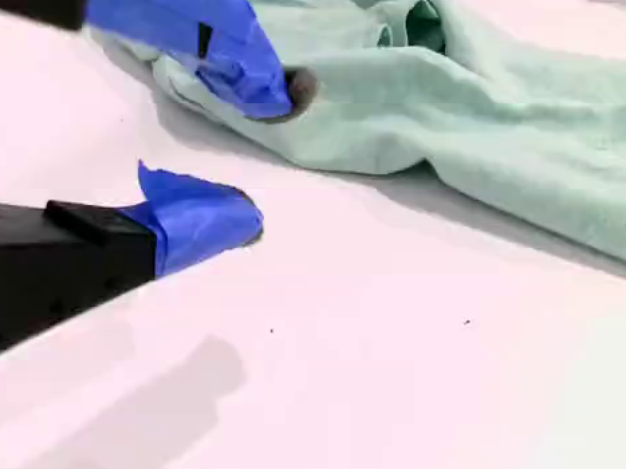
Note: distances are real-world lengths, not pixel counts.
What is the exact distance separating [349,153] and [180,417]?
0.12m

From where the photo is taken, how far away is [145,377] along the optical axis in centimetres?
15.1

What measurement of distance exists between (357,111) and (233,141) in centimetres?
5.4

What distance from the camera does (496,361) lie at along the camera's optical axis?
0.506ft

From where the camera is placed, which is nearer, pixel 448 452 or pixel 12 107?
pixel 448 452

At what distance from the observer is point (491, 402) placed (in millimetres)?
145

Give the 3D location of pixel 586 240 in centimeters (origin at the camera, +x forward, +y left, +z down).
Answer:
(18.4, -8.6, 0.2)

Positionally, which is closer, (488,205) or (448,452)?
(448,452)

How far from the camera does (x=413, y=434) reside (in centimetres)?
13.8

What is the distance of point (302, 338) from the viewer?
0.523ft

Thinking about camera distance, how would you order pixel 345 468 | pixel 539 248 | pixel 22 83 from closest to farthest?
pixel 345 468 → pixel 539 248 → pixel 22 83

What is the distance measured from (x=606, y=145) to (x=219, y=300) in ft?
0.49

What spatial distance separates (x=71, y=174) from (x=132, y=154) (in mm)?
24

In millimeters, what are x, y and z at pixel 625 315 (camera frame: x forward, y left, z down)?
(166, -88, 25)

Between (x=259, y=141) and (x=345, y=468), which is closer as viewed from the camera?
(x=345, y=468)

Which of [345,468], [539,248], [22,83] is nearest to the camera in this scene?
[345,468]

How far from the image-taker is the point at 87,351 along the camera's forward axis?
0.16 m

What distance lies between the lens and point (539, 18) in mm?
338

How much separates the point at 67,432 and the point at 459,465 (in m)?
0.09

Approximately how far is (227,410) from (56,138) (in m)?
0.15

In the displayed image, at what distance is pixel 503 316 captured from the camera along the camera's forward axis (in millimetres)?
166

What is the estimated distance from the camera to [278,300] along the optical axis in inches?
6.68

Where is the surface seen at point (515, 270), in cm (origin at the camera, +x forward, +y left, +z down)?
(18.0, -6.3, 1.2)
